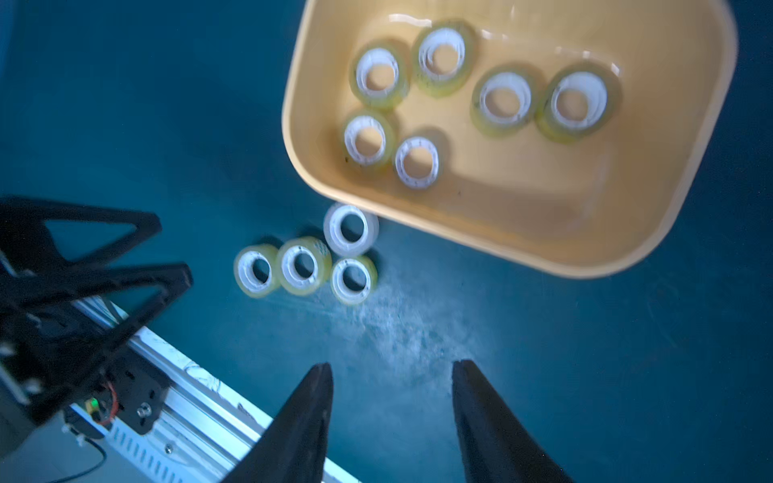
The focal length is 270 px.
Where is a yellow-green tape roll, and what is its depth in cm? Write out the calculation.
Position in the image: (452, 32)
Endpoints: (412, 58), (474, 58)
Apparent size = 474 − 412 = 62 px
Real size ≈ 4.8 cm
Depth = focal length × real size / apparent size = 270 × 4.8 / 62 = 20.9 cm
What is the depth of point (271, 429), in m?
0.066
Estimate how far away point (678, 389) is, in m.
0.210
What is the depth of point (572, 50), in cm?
19.7
